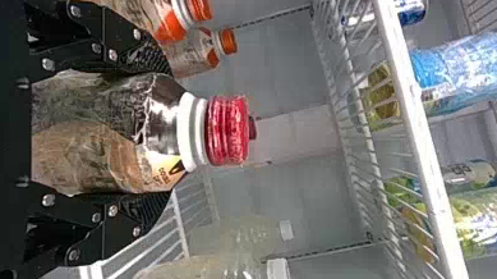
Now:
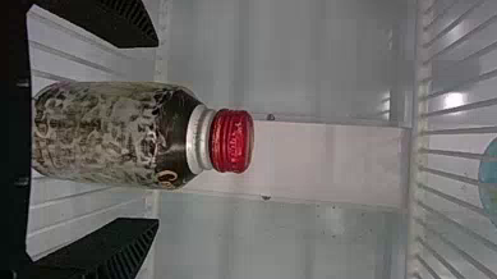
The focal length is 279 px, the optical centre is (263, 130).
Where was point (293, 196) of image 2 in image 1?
[282, 156]
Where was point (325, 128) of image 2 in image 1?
[288, 116]
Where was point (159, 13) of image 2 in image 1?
[181, 80]
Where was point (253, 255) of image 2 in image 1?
[271, 196]
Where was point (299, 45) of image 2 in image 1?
[262, 76]
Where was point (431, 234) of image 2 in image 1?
[351, 150]
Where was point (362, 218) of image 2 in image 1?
[321, 156]
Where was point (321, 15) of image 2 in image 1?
[269, 57]
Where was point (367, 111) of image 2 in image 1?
[307, 101]
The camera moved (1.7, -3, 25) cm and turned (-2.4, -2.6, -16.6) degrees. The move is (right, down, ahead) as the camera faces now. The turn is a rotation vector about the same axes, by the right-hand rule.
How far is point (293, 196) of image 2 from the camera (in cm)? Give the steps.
Same point in image 1: (282, 156)
Lens distortion: small
Corrected for the turn = (282, 156) rotated by (2.4, 2.6, 16.6) degrees = (288, 151)
Disparity in y = 151 - 196 = -45 px
Pixels from centre = 151 - 130 = 21 px
Depth = (focal length · move down - pixels from centre · move ahead) / disparity = (279 · (-3) - 21 · 25) / (-45) = (-837 - 525) / (-45) = -1362 / (-45) = 30.3 cm
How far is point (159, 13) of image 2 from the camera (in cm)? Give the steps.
Same point in image 1: (181, 80)
Lens distortion: small
Corrected for the turn = (181, 80) rotated by (2.4, 2.6, 16.6) degrees = (213, 49)
Disparity in x = 213 - 159 = 54 px
Pixels from centre = 213 - 263 = -50 px
Depth = (focal length · move right - pixels from centre · move ahead) / disparity = (279 · 1.7 - (-50) · 25) / 54 = (474.3 - (-1250)) / 54 = 1724.3 / 54 = 31.9 cm
